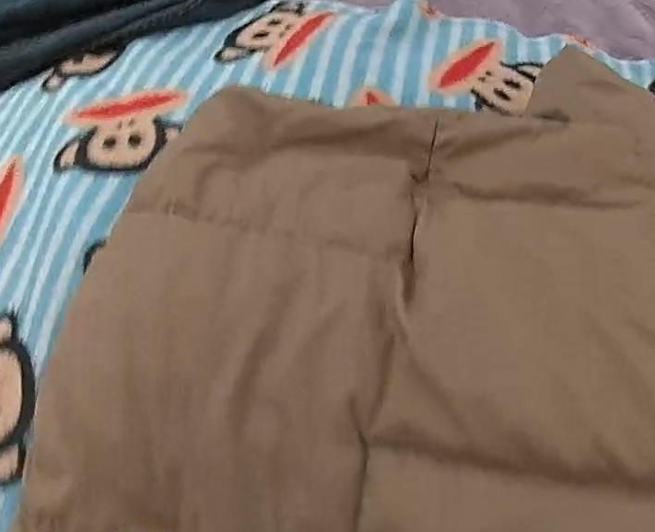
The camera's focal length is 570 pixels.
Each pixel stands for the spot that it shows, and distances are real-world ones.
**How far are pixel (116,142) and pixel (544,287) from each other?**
0.240 meters

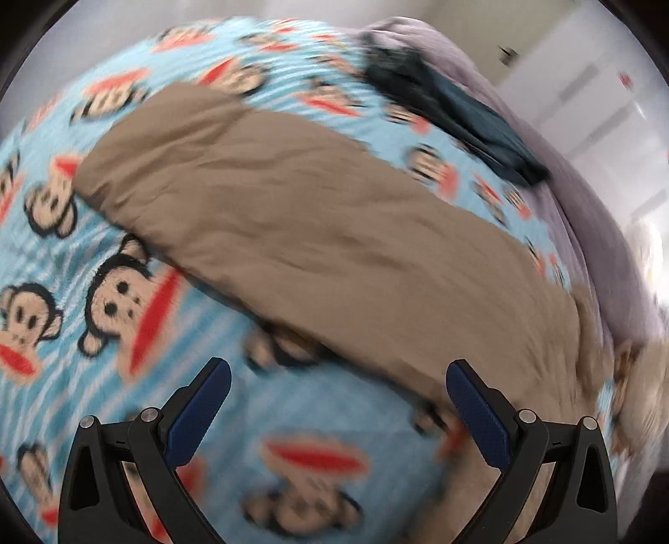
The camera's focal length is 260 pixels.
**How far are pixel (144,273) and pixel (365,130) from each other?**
0.242 meters

